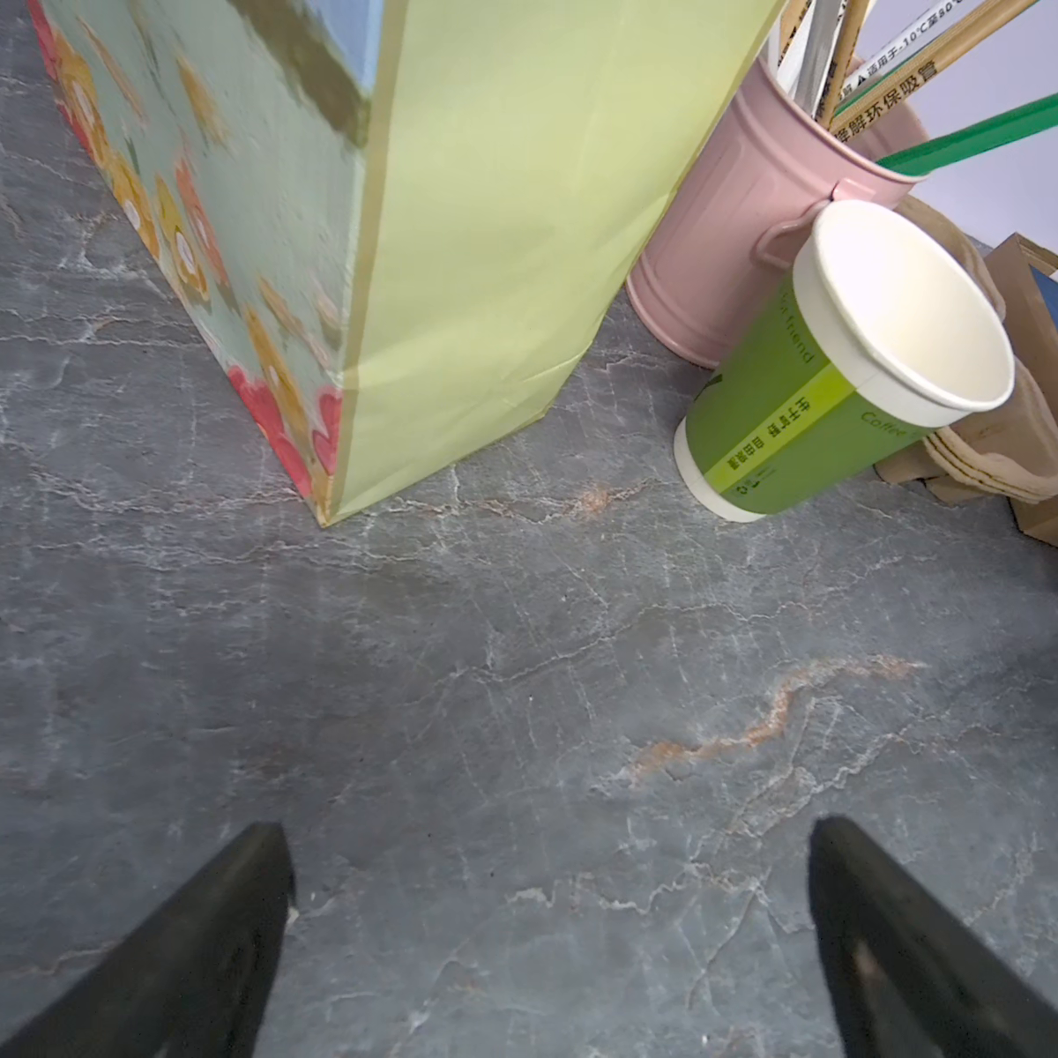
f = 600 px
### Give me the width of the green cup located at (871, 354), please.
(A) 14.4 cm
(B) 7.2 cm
(B)

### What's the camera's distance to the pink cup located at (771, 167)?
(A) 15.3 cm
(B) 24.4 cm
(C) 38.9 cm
(B)

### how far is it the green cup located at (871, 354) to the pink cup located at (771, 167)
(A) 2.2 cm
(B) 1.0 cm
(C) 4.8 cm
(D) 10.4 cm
(D)

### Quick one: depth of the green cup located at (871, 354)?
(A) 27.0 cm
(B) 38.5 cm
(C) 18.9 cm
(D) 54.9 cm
(C)

